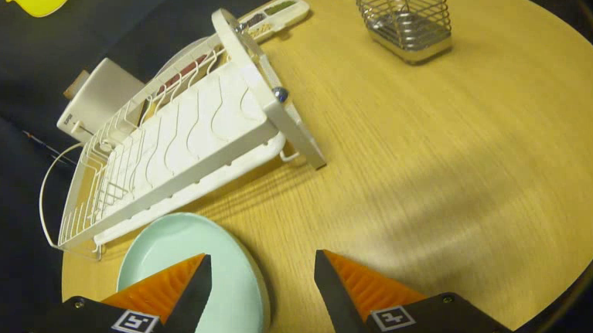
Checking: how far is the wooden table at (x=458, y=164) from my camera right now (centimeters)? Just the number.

16

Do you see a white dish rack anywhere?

yes

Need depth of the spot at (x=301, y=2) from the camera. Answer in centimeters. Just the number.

39

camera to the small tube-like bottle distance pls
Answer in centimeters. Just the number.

not visible

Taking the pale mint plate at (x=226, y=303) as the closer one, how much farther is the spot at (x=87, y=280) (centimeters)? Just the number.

12

